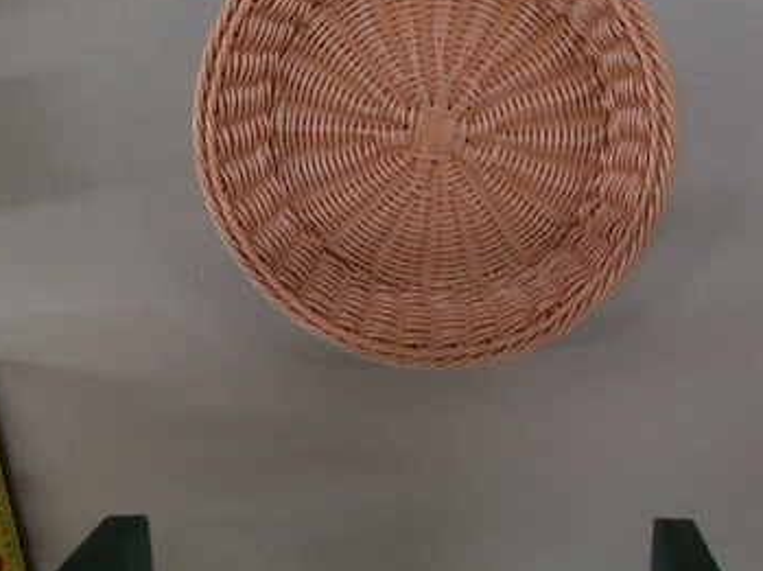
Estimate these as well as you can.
Query: How far must the end effector move forward until its tips are level with the basket at pixel (436, 121)? A rough figure will do.
Result: 41 centimeters
Query: For the tool to point directly at the basket at pixel (436, 121), does it move up or down in the camera picture?
Result: up
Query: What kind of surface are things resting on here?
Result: A plain grey surface
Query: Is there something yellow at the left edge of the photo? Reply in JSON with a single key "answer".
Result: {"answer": "yes"}
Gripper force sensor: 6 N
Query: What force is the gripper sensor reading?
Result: The gripper force sensor reads 6 N.
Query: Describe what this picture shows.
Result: A round, brown woven basket sits empty on a plain surface, with two dark gripper tips at the bottom and a bit of something yellow at the left edge.
